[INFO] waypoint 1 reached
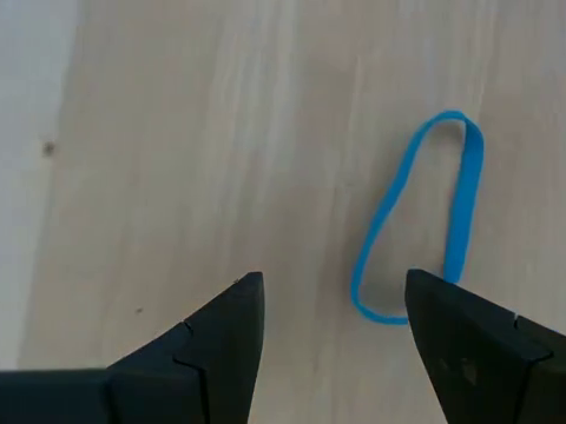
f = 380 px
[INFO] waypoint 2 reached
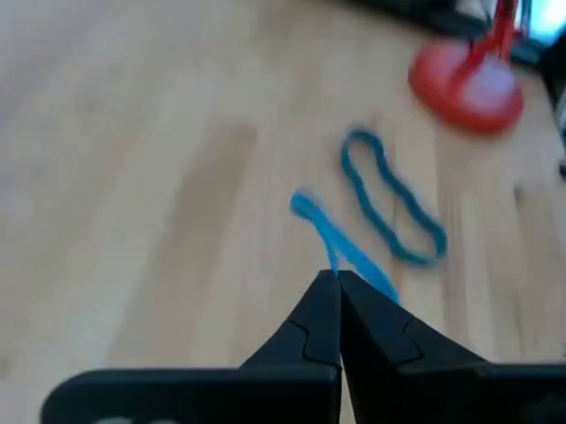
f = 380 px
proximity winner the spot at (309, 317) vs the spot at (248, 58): the spot at (309, 317)
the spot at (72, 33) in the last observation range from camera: 38.0 centimeters
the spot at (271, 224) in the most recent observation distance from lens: 31.9 centimeters
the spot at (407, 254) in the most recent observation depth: 33.1 centimeters
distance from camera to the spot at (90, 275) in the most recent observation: 26.6 centimeters
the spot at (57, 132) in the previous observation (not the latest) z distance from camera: 13.1 centimeters
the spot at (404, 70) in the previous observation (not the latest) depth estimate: 13.5 centimeters
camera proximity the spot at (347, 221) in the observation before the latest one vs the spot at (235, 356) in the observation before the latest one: the spot at (235, 356) in the observation before the latest one
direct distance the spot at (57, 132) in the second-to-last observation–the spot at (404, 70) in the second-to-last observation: 12.2 centimeters
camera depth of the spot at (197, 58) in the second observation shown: 40.3 centimeters
